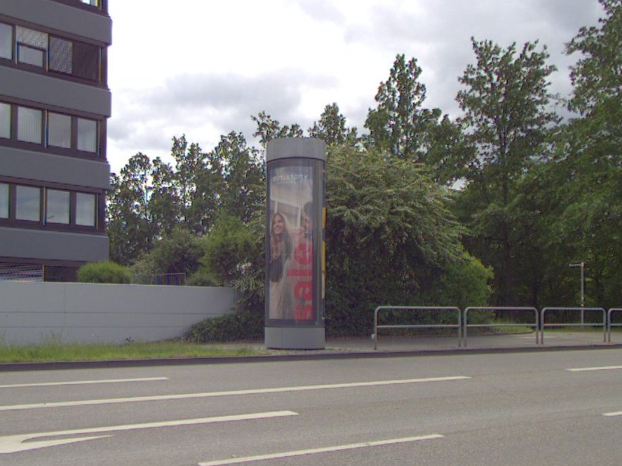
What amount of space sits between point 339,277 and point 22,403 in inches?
584

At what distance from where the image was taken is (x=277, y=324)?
16097 mm

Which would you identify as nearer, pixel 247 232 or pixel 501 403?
pixel 501 403

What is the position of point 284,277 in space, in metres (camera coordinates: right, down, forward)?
(-0.65, 1.00, 16.17)

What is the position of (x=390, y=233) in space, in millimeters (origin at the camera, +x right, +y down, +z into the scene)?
(2483, 42, 23048)

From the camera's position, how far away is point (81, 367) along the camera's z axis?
35.1 feet

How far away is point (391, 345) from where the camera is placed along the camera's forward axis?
16476 millimetres

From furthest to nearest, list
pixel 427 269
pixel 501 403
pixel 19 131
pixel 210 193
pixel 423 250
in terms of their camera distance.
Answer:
1. pixel 210 193
2. pixel 19 131
3. pixel 427 269
4. pixel 423 250
5. pixel 501 403

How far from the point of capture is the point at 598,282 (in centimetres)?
4066

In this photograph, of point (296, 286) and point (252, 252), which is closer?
point (296, 286)

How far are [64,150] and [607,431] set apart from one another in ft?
90.0

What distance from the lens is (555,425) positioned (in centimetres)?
789

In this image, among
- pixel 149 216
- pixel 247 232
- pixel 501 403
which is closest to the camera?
pixel 501 403

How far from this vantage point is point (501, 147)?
130 feet

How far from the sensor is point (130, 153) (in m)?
77.9

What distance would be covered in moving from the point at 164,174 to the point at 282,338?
57.8 meters

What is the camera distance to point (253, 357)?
528 inches

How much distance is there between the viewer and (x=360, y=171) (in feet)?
72.0

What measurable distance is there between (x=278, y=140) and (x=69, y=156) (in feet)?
57.0

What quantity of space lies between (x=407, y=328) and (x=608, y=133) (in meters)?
16.8

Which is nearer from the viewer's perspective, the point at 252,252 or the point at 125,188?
the point at 252,252

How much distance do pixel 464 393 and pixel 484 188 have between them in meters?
31.6

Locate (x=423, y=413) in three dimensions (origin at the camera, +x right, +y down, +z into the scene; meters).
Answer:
(1.29, 2.01, 8.18)
